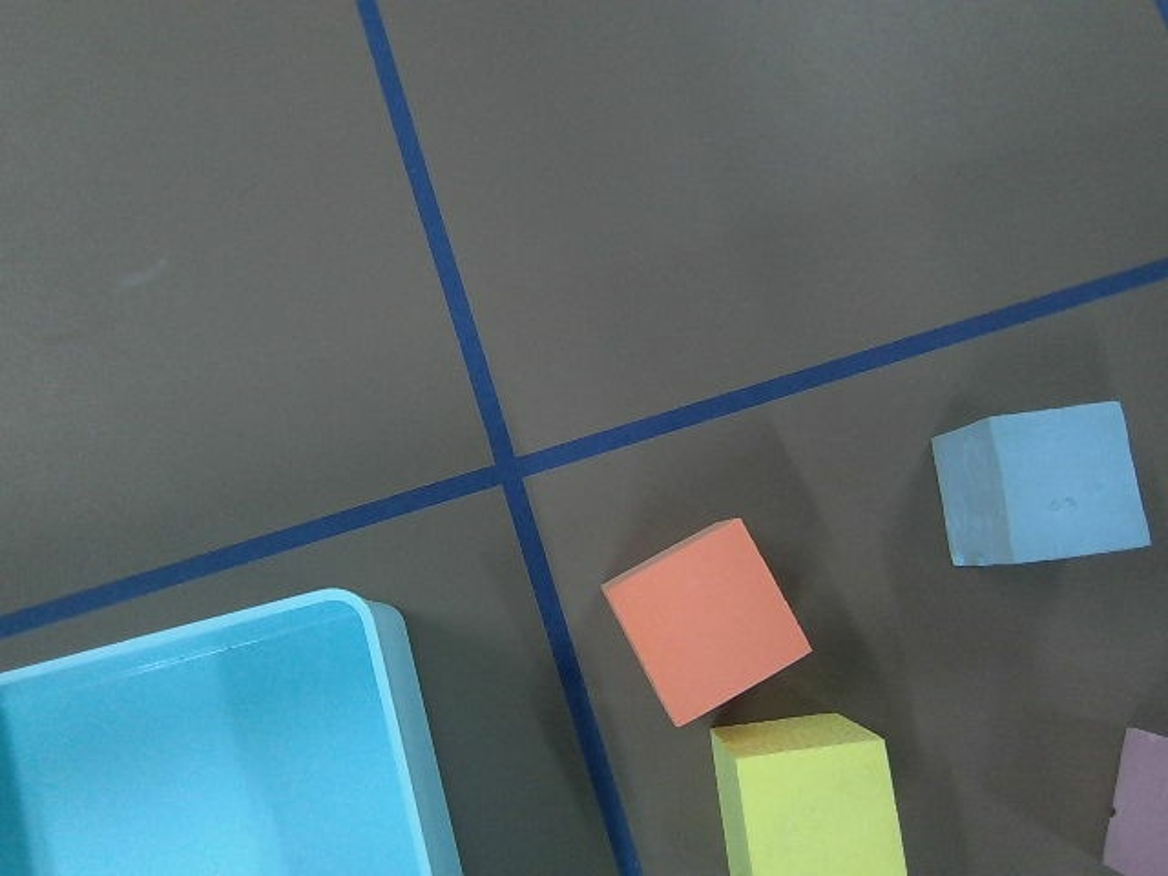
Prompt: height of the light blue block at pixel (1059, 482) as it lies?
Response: 0.060 m

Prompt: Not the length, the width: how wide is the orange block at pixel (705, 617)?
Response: 0.062 m

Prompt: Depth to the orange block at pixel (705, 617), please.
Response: 0.337 m

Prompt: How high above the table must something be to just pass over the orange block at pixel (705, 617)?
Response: 0.059 m

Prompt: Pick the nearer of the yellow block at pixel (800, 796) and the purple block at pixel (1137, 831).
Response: the yellow block

